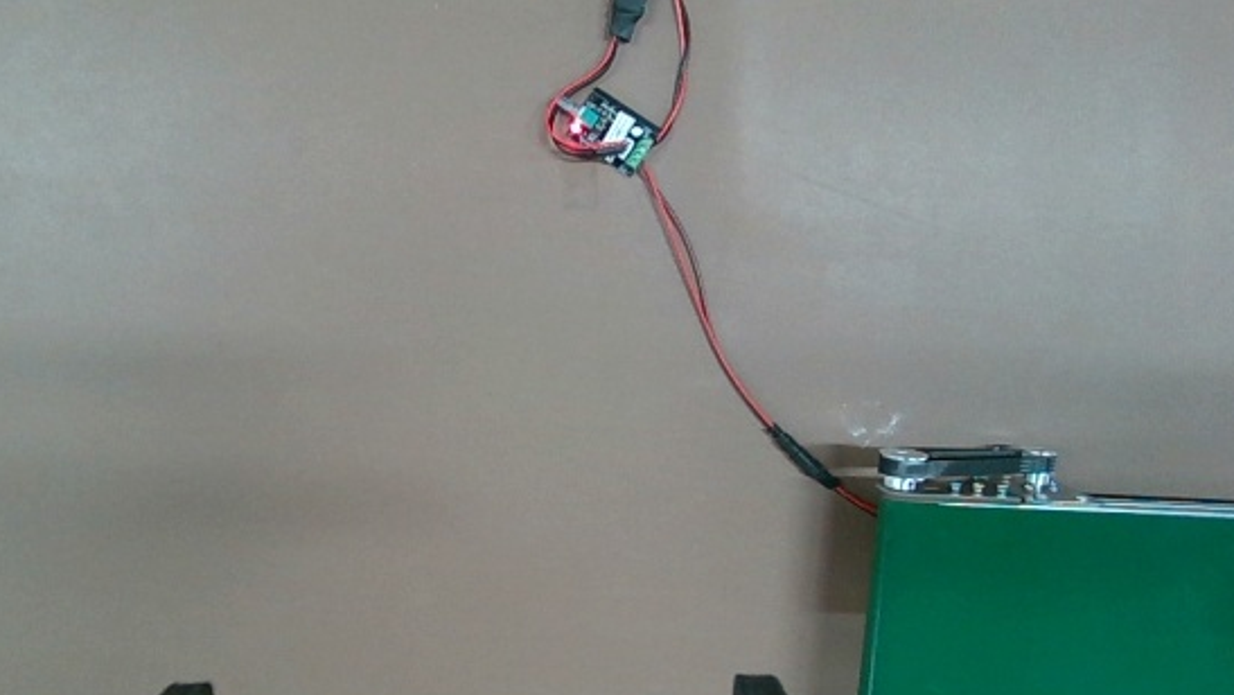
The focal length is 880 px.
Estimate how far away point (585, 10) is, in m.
0.542
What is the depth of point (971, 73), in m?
0.550
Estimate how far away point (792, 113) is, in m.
0.552
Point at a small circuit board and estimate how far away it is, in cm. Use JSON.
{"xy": [601, 122], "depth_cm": 54.2}
